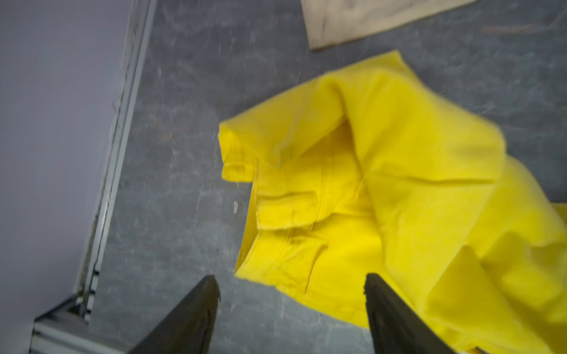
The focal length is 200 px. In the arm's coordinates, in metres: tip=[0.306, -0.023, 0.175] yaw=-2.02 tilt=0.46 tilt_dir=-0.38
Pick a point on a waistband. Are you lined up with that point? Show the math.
Waistband: at (276, 208)
Spot straight below the gripper: (288, 231)
Offset right in the image: about -0.010 m
Offset up in the image: about 0.022 m
Image right, in the arm's axes = (cos(yaw), sin(yaw)) = (cos(-2.02), sin(-2.02)) = (-0.434, -0.901)
Image up, in the arm's axes = (-sin(yaw), cos(yaw)) = (0.901, -0.434)
Move = offset right * image right + offset up * image up = -0.010 * (-0.434, -0.901) + 0.022 * (0.901, -0.434) = (0.024, -0.001) m
New position = tip + move = (0.306, -0.023) + (0.024, -0.001) = (0.330, -0.024) m
Length of the move = sqrt(0.024^2 + (-0.001)^2) = 0.024 m
Lined up (within 0.02 m)? 0.024 >= 0.02, so no
